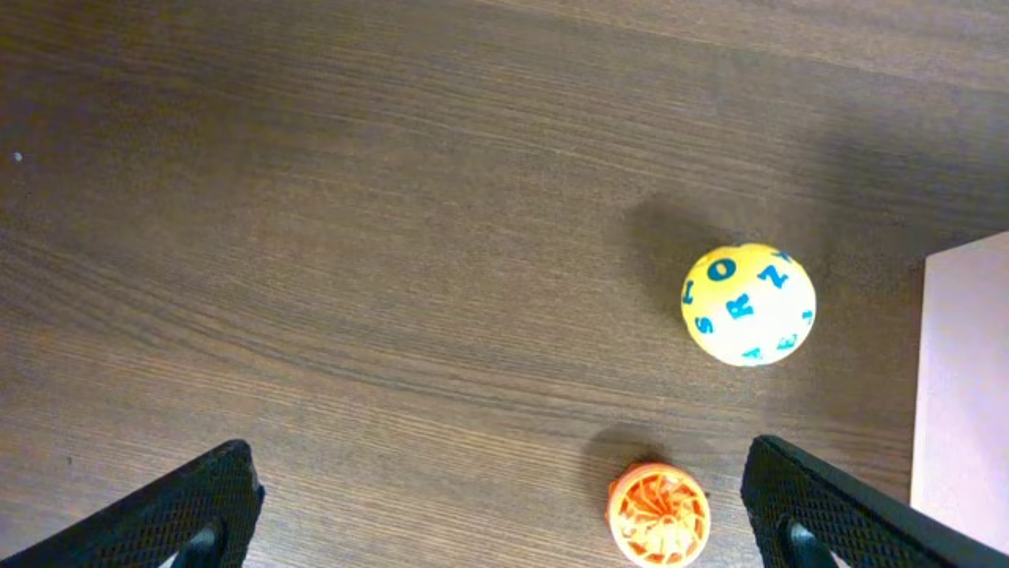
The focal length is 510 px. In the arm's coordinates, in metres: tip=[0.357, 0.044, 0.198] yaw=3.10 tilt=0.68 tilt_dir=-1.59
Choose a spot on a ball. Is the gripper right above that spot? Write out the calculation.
Ball: at (749, 305)
Going straight down, the gripper lands at: (510, 422)
Gap right in the picture ≈ 0.117 m
Gap up in the picture ≈ 0.059 m
Picture right, in the arm's axes = (cos(yaw), sin(yaw)) = (cos(3.10), sin(3.10)) = (-0.999, 0.042)
Picture up, in the arm's axes = (-sin(yaw), cos(yaw)) = (-0.042, -0.999)
Move = gap right × picture right + gap up × picture up = 0.117 × (-0.999, 0.042) + 0.059 × (-0.042, -0.999) = (-0.119, -0.054) m
Goal = tip + move = (0.357, 0.044) + (-0.119, -0.054) = (0.238, -0.010) m
Length of the move = √((-0.119)² + (-0.054)²) = 0.131 m
Lined up (within 0.02 m)? 0.131 ≥ 0.02, so no
